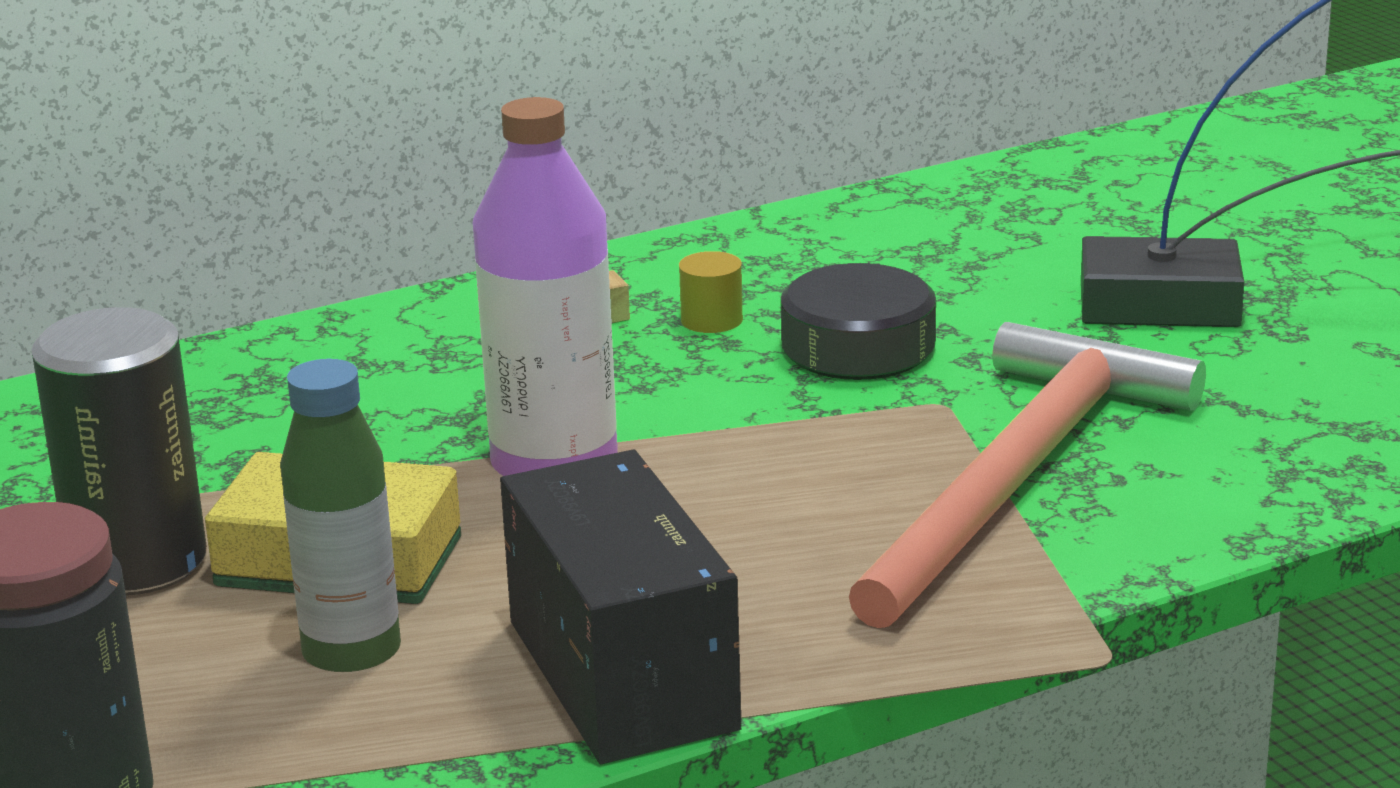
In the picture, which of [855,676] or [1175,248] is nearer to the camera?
[855,676]

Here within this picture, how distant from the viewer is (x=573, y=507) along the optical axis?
1.108 meters

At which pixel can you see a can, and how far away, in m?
(124,438), 1.162 m

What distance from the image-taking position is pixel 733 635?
41.89 inches

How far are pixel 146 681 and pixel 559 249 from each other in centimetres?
28.2

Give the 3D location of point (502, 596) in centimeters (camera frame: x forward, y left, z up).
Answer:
(119.1, 9.2, -9.4)

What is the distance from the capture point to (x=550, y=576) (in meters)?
1.084

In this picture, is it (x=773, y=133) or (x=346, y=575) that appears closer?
(x=346, y=575)

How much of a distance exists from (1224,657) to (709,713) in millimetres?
1256

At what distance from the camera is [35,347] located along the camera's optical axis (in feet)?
3.829

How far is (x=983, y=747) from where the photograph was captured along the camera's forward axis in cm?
214.6

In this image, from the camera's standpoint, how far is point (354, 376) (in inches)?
43.01

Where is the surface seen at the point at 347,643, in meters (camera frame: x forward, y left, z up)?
(1.130, 0.155, -0.110)

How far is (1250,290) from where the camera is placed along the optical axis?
4.827 feet

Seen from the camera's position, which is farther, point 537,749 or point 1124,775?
point 1124,775

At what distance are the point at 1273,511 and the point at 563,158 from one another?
38.4 cm

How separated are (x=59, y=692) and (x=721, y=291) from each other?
0.539 meters

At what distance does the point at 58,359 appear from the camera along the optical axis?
1151 millimetres
